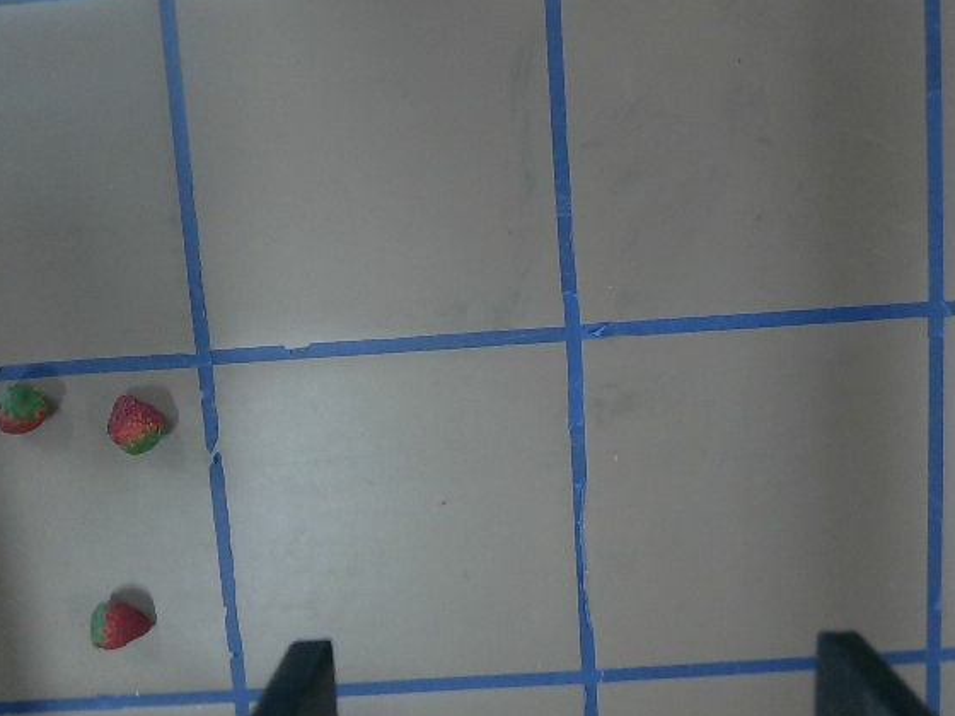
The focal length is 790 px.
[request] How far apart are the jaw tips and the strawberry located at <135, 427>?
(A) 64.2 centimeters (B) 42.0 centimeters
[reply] (B)
